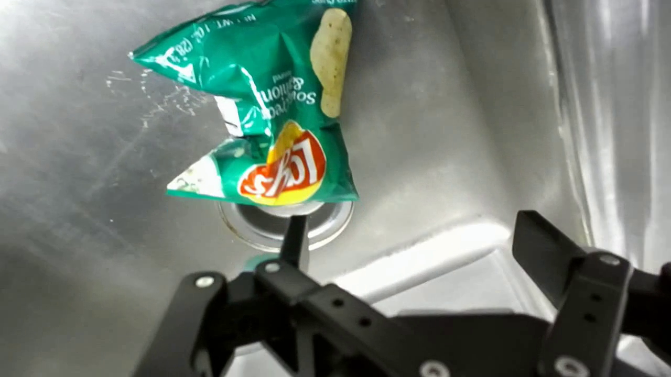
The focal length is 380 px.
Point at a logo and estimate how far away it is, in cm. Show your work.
Pixel: (280, 182)
Edge pixels: (262, 204), (316, 138)
Size in the image = sqrt((316 - 262)^2 + (204 - 138)^2) = 85 px
True size: about 5.0 cm
Depth = focal length * true size / size in the image = 380 * 5.0 / 85 = 22.4 cm
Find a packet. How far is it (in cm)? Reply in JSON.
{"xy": [257, 53], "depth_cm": 18.1}
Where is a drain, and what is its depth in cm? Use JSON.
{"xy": [257, 223], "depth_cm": 35.5}
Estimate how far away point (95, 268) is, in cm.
33.2
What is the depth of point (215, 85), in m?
0.182
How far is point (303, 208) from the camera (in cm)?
36.0
